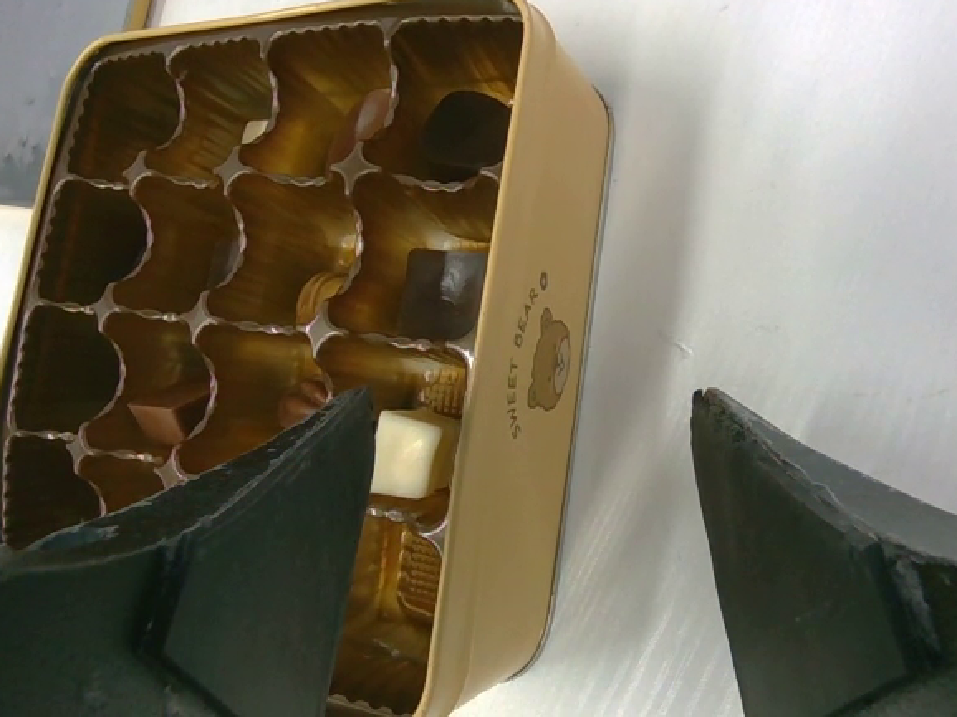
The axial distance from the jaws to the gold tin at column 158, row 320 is 6 centimeters.
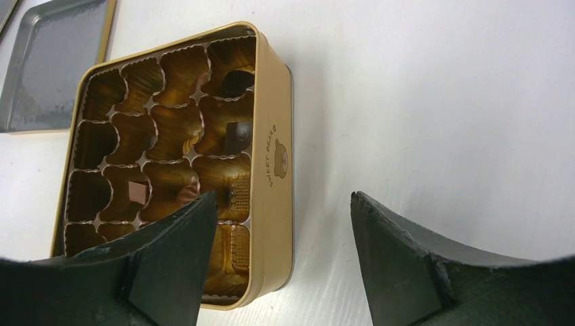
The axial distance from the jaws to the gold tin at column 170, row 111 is 10 centimeters.
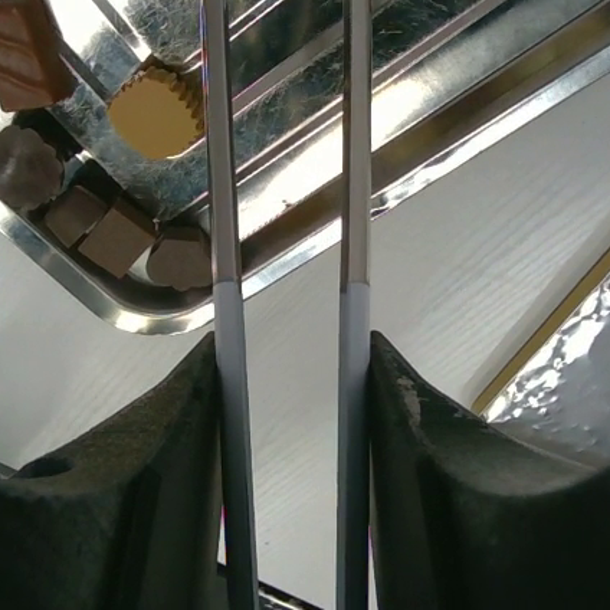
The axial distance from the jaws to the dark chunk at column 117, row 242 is 8 centimeters.
